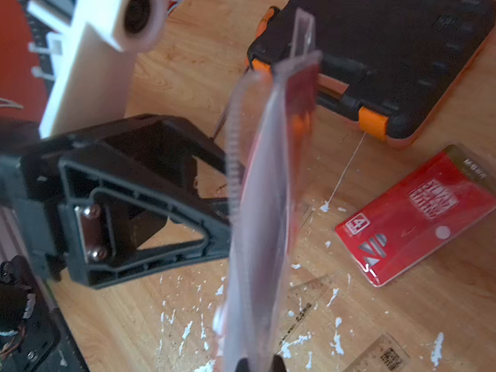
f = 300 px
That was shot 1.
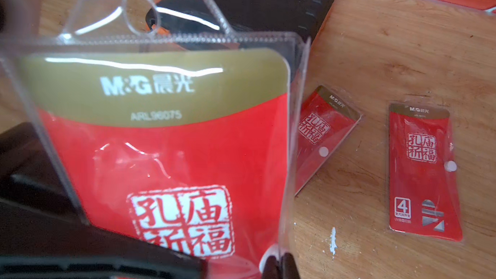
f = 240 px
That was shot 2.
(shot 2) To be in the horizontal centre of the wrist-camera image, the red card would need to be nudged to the left.
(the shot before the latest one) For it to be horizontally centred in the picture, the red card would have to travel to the left.
